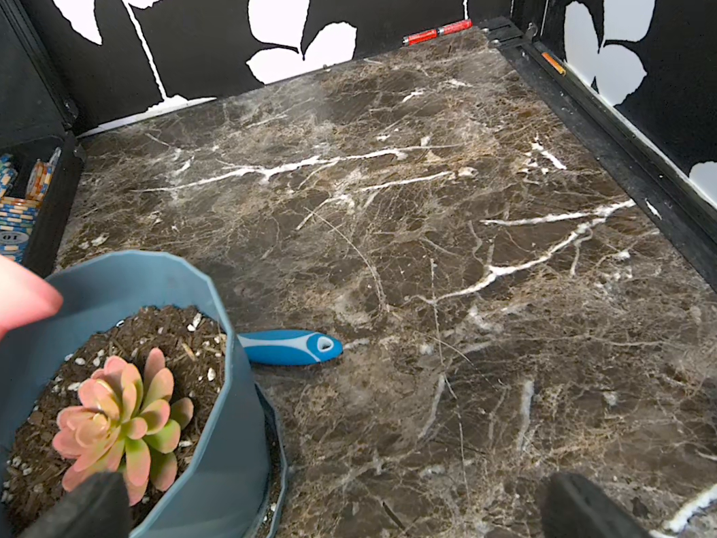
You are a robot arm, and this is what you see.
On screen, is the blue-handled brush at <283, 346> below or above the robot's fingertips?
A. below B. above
B. above
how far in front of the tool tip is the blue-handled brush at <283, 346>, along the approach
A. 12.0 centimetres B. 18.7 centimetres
B. 18.7 centimetres
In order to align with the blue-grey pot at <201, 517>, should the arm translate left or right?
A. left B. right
A. left
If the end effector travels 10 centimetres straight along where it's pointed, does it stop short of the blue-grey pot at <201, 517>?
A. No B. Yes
A. No
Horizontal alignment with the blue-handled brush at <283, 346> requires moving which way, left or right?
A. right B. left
B. left
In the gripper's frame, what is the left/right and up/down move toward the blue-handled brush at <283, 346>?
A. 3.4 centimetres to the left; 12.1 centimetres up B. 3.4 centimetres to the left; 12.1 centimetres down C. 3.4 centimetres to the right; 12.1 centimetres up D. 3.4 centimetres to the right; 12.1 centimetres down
B. 3.4 centimetres to the left; 12.1 centimetres down
